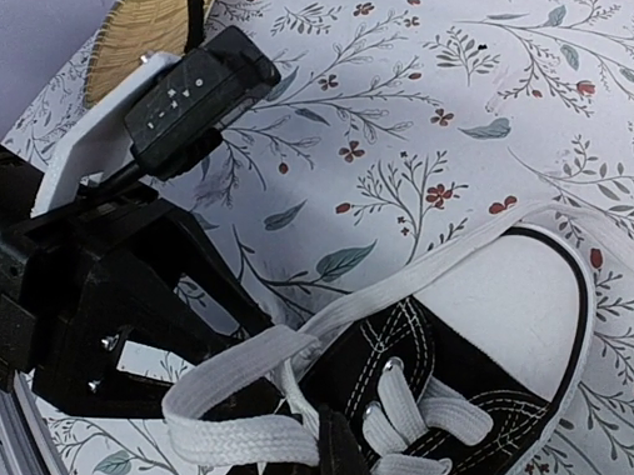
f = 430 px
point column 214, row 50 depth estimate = 11.7 cm
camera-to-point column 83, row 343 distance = 11.8 cm
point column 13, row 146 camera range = 43.2 cm
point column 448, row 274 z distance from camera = 14.8 cm
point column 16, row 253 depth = 10.0 cm
